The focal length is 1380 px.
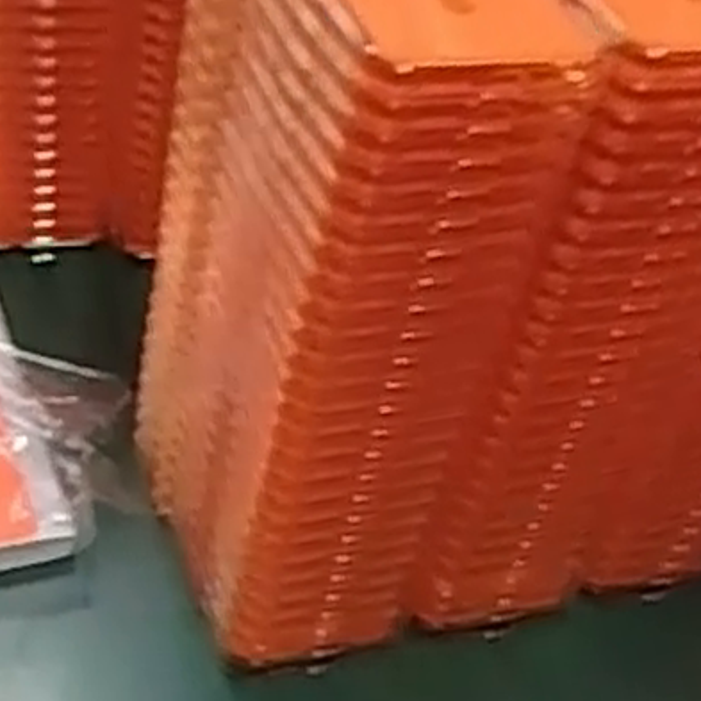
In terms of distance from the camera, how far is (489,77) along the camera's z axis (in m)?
0.39

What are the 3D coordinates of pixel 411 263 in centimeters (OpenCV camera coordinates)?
(1.8, -2.7, 43.0)

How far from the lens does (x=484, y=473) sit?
53.1cm

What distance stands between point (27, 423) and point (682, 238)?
0.31 meters

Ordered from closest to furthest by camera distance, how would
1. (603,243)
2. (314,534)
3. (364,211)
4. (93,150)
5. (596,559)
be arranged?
(364,211) < (603,243) < (314,534) < (596,559) < (93,150)

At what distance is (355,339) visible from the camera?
0.45m

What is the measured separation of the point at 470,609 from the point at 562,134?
0.761 feet

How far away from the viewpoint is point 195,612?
587mm

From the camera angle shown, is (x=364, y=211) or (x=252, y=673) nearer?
(x=364, y=211)

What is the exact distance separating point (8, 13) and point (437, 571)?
1.229 ft

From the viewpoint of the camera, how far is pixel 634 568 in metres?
0.61

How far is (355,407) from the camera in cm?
47.8

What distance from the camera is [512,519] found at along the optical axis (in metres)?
0.55

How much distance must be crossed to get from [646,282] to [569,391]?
0.178ft

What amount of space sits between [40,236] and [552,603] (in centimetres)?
36.8

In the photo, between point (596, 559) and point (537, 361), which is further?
point (596, 559)

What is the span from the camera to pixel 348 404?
0.47m

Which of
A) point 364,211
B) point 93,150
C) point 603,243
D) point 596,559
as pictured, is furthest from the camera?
point 93,150

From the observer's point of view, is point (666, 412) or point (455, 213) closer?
point (455, 213)

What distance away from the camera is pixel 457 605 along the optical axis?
575 millimetres

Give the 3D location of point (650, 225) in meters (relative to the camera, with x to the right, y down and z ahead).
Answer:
(0.097, -0.040, 0.461)

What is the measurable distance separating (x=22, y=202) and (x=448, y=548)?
0.35 meters

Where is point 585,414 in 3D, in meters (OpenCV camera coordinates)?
(0.088, 0.024, 0.526)
